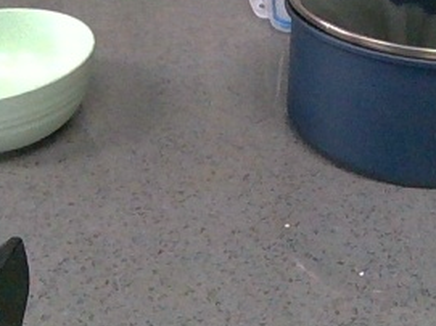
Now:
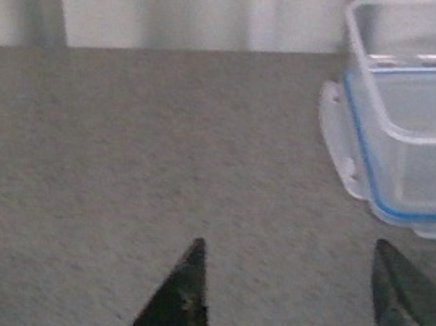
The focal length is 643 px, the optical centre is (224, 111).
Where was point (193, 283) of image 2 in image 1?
on the gripper
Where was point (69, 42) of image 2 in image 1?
out of view
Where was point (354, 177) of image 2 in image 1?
[262, 9]
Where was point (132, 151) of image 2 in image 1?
[97, 1]
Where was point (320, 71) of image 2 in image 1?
out of view
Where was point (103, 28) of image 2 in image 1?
out of view
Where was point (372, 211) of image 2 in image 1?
[273, 29]
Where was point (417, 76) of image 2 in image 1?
out of view
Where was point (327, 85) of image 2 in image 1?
out of view
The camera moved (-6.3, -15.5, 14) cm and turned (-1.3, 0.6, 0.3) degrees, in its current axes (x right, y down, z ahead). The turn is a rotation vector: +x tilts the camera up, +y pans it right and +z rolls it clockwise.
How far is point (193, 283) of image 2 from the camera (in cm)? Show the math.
In image 1: it moves with the camera, so can't triangulate
Depth by eye ≈ 8.7 cm
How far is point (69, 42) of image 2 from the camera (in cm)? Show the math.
In image 1: out of view, so can't triangulate
Depth by eye ≈ 64.9 cm
